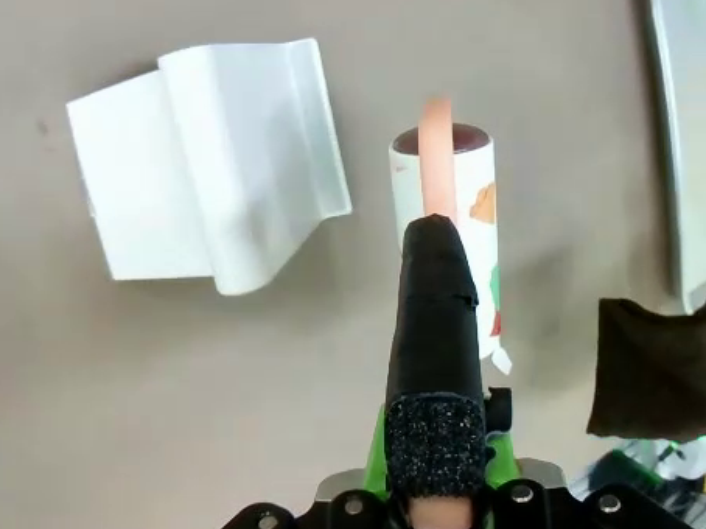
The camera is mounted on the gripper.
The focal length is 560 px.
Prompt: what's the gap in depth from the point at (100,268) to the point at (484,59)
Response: 6.8 centimetres

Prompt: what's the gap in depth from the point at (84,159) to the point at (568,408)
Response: 21.0 centimetres

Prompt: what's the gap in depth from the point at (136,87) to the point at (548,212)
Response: 17.8 centimetres

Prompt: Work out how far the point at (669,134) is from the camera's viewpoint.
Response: 43.5 centimetres

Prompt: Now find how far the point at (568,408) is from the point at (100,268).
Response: 41.5 centimetres

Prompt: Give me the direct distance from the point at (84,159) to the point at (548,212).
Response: 33.2 centimetres

